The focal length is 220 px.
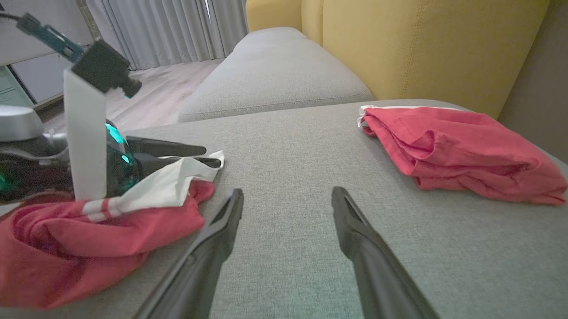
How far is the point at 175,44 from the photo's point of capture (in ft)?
10.565

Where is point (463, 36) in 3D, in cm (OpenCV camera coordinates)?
(37.3, -29.3, 43.4)

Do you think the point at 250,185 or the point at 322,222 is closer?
the point at 322,222

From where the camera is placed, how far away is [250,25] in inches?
95.11

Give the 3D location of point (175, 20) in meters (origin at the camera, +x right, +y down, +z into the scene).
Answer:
(-1.545, -2.240, 3.048)

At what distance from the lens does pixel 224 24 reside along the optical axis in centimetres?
309.5

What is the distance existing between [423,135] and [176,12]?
155.54 inches

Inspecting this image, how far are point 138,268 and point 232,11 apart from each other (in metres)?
3.772

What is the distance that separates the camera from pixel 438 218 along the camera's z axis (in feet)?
0.602

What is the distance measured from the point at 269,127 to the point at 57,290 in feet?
0.942

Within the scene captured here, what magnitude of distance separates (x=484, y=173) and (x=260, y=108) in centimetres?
48.2

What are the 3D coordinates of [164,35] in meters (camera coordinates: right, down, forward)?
(-1.760, -2.089, 3.143)

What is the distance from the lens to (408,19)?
456 mm

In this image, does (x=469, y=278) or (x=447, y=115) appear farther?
(x=447, y=115)

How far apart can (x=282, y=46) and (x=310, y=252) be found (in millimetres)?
1151

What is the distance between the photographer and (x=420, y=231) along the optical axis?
6.92 inches

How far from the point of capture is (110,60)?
15.4 cm

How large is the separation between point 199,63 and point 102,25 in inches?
54.34

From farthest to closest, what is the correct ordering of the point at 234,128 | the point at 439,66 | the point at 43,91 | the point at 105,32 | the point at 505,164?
the point at 105,32
the point at 43,91
the point at 439,66
the point at 234,128
the point at 505,164

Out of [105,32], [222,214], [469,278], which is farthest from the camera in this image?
[105,32]

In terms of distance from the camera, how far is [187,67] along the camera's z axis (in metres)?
3.024

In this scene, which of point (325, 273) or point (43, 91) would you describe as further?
point (43, 91)

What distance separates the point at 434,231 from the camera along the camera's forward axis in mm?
175
